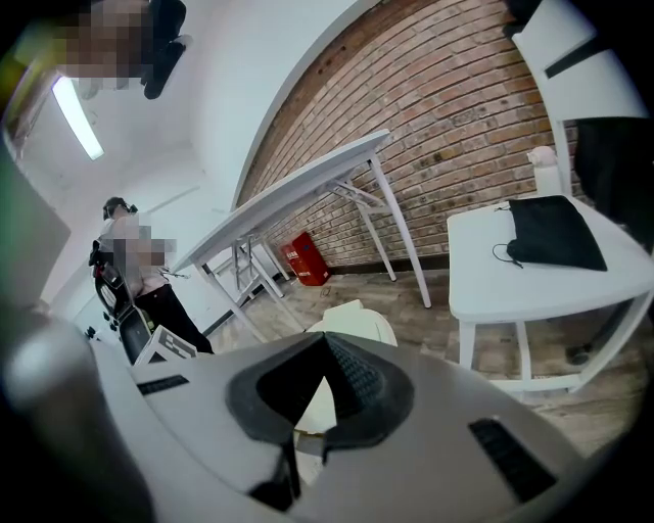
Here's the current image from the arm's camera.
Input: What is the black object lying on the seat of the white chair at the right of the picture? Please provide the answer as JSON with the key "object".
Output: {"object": "drawstring pouch"}
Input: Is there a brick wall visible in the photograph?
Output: Yes, a brick wall is visible in the photograph.
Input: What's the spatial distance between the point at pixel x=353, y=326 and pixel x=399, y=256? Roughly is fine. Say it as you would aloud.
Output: eighty-two centimetres
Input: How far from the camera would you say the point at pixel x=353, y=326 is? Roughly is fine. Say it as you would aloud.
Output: thirty centimetres
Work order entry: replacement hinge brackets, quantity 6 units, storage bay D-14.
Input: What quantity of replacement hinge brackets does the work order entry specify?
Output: 6 units
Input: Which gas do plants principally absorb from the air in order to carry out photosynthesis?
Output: Plants principally absorb carbon dioxide from the air for photosynthesis.
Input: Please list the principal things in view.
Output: Chairs, a table, a wall, a red box, a black pouch, a white bottle, a ceiling light and a person
